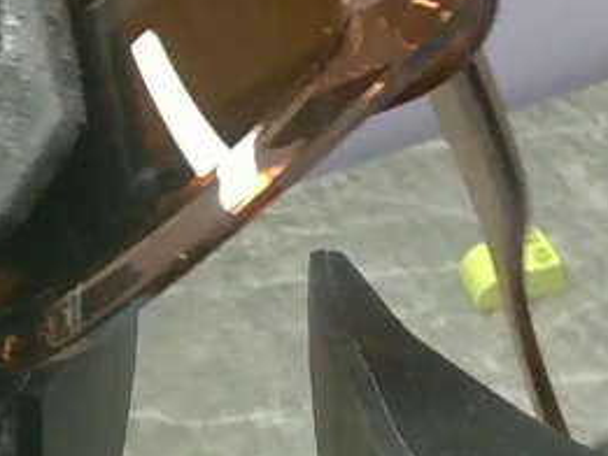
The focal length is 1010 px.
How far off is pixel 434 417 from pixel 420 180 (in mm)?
568

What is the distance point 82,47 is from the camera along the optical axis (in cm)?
10.1

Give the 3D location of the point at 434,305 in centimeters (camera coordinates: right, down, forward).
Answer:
(6.9, 4.1, 55.3)

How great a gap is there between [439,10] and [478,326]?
45.5 centimetres

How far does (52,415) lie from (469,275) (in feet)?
1.544

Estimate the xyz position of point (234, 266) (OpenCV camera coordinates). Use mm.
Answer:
(-43, 22, 612)

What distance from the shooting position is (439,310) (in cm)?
54.9

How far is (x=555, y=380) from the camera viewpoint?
495mm

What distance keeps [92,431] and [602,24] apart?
68.6 centimetres

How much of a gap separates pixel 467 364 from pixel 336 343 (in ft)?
1.371

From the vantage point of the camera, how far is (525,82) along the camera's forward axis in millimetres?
737

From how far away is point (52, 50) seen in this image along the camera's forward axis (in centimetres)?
9.5

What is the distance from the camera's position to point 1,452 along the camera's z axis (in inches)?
3.12

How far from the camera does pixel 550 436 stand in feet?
0.272

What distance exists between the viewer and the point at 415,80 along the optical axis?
0.296 feet

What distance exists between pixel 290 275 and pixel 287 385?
0.284 feet

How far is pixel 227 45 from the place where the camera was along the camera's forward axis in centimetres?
9.7

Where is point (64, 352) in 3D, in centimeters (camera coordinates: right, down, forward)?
(-2.2, 1.1, 9.1)
